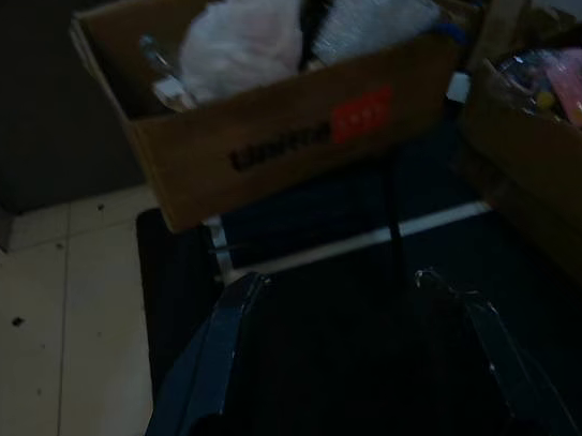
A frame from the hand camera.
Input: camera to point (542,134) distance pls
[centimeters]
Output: Approximately 80.2 centimeters.
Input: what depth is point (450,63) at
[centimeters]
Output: Approximately 58.8 centimeters.
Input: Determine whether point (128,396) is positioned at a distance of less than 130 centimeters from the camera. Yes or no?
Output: Yes.
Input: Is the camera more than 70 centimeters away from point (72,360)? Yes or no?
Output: Yes.
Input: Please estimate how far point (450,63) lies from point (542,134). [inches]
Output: Approximately 13.3 inches.
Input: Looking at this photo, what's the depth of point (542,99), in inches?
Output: Approximately 30.5 inches.
